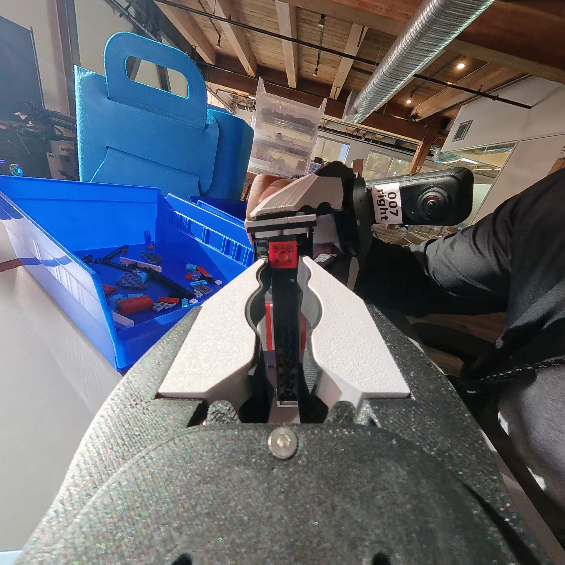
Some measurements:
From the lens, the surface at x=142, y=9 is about 4.2 metres away.
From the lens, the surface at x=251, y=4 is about 4.0 metres away.
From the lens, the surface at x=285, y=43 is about 4.5 metres away.
